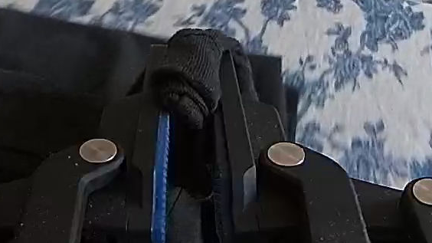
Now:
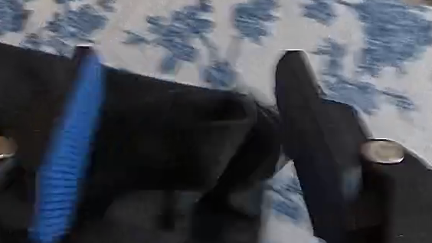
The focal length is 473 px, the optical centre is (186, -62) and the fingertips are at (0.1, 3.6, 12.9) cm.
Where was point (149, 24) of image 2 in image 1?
[194, 10]
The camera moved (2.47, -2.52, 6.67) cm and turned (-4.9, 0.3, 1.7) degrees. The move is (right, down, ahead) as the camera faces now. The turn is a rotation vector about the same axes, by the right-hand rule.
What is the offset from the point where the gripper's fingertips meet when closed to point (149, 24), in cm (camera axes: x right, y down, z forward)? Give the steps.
Match in image 1: (194, 10)
Lens distortion: small
Without the rotation = (194, 10) rotated by (4.9, -0.3, -1.7) degrees = (193, -31)
Parallax in y = -31 - 24 = -55 px
Pixels from centre = -31 - (-62) = 31 px
Depth = (focal length × move down - pixels from centre × move ahead) / parallax = (473 × (-2.52) - 31 × 6.67) / (-55) = (-1191.96 - 206.77) / (-55) = -1398.73 / (-55) = 25.4 cm
Right of the camera = (x - centre x) × depth / focal length = (149 - 186) × 25.4 / 473 = -2.0 cm
Down from the camera = (y - centre y) × depth / focal length = (24 - (-62)) × 25.4 / 473 = 4.6 cm
From the fingertips = (right, down, depth) - fingertips = (-2.0, 4.6, 25.4) - (0.1, 3.6, 12.9) = (-2.1, 1.0, 12.5) cm
Between the fingers? no
